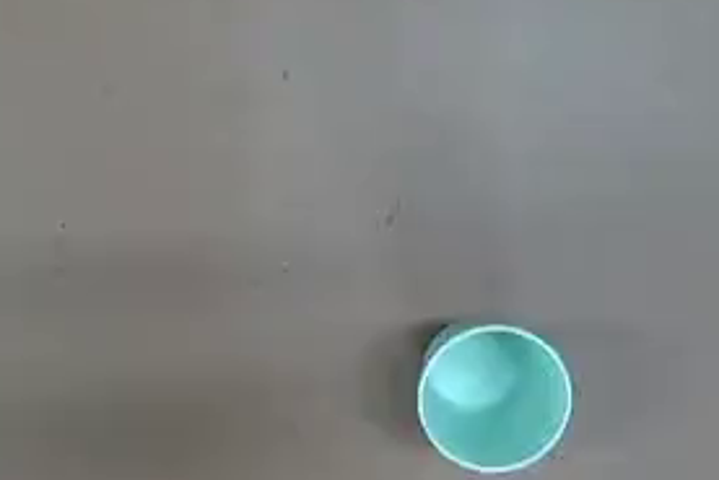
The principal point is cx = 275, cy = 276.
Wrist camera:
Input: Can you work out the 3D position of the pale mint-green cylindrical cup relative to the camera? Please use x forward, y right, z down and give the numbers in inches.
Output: (22.4, 4.9, 2.5)
